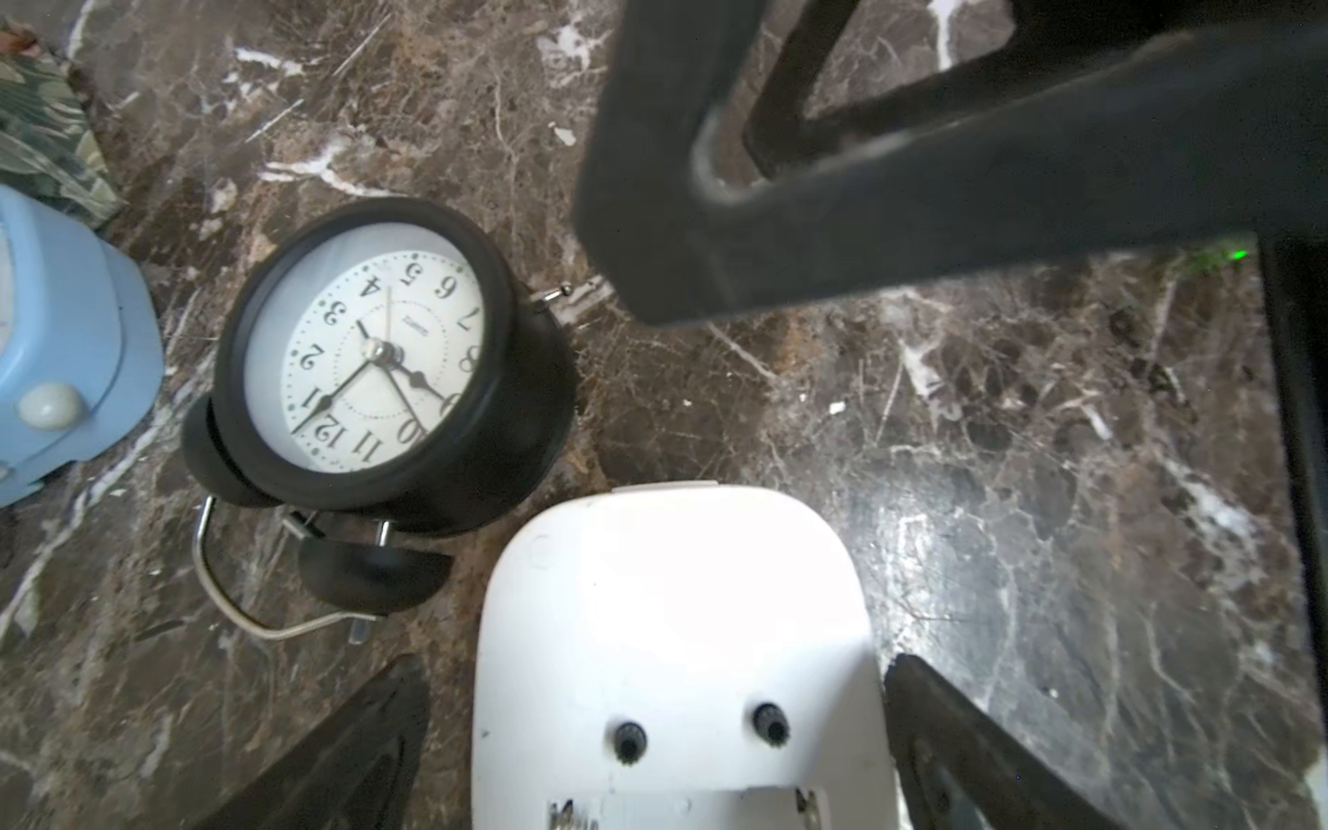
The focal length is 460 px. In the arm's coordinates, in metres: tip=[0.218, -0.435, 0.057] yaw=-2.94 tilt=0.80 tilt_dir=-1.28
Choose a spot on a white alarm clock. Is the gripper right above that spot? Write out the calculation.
White alarm clock: pixel (669, 610)
Going straight down, the gripper lands at: (659, 674)
Gap right in the image ≈ 0.002 m
Gap up in the image ≈ 0.012 m
Image right, in the arm's axes = (cos(yaw), sin(yaw)) = (cos(-2.94), sin(-2.94)) = (-0.980, -0.200)
Image up, in the arm's axes = (-sin(yaw), cos(yaw)) = (0.200, -0.980)
Move = gap right × image right + gap up × image up = 0.002 × (-0.980, -0.200) + 0.012 × (0.200, -0.980) = (0.000, -0.012) m
Target = tip + move = (0.218, -0.435) + (0.000, -0.012) = (0.218, -0.447) m
Length of the move = √(0.000² + (-0.012)²) = 0.012 m
Lined up (within 0.02 m)? 0.012 < 0.02, so yes
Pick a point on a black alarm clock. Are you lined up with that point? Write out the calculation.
Black alarm clock: pixel (375, 361)
Going straight down, the gripper lands at: (659, 674)
Gap right in the image ≈ -0.076 m
Gap up in the image ≈ 0.071 m
Image right, in the arm's axes = (cos(yaw), sin(yaw)) = (cos(-2.94), sin(-2.94)) = (-0.980, -0.200)
Image up, in the arm's axes = (-sin(yaw), cos(yaw)) = (0.200, -0.980)
Move = gap right × image right + gap up × image up = -0.076 × (-0.980, -0.200) + 0.071 × (0.200, -0.980) = (0.089, -0.054) m
Target = tip + move = (0.218, -0.435) + (0.089, -0.054) = (0.307, -0.489) m
Length of the move = √(0.089² + (-0.054)²) = 0.104 m
Lined up (within 0.02 m)? 0.104 ≥ 0.02, so no
